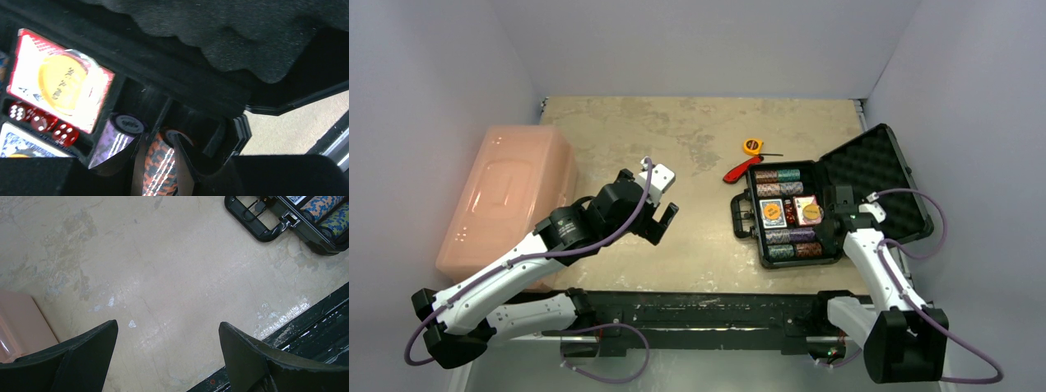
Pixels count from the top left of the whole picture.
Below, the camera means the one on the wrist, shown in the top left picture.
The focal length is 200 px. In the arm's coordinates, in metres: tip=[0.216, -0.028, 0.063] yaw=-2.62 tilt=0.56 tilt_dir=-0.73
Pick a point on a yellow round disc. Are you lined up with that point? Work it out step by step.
Yellow round disc: pixel (62, 84)
Going straight down, the gripper lands at: (167, 120)
Offset right in the image ≈ -0.088 m
Offset up in the image ≈ 0.034 m
Image right, in the arm's axes = (cos(yaw), sin(yaw)) = (cos(-2.62), sin(-2.62)) = (-0.867, -0.498)
Image up, in the arm's axes = (-sin(yaw), cos(yaw)) = (0.498, -0.867)
Move = offset right * image right + offset up * image up = -0.088 * (-0.867, -0.498) + 0.034 * (0.498, -0.867) = (0.093, 0.014) m
Target = tip + move = (0.216, -0.028) + (0.093, 0.014) = (0.309, -0.014) m
Length of the move = sqrt(0.093^2 + 0.014^2) = 0.094 m
Lined up (within 0.02 m)? 0.094 >= 0.02, so no
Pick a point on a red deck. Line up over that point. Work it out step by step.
Red deck: pixel (27, 65)
Going straight down, the gripper lands at: (167, 120)
Offset right in the image ≈ -0.128 m
Offset up in the image ≈ 0.049 m
Image right, in the arm's axes = (cos(yaw), sin(yaw)) = (cos(-2.62), sin(-2.62)) = (-0.867, -0.498)
Image up, in the arm's axes = (-sin(yaw), cos(yaw)) = (0.498, -0.867)
Move = offset right * image right + offset up * image up = -0.128 * (-0.867, -0.498) + 0.049 * (0.498, -0.867) = (0.135, 0.021) m
Target = tip + move = (0.216, -0.028) + (0.135, 0.021) = (0.351, -0.007) m
Length of the move = sqrt(0.135^2 + 0.021^2) = 0.137 m
Lined up before the move (within 0.02 m)? 0.137 >= 0.02, so no
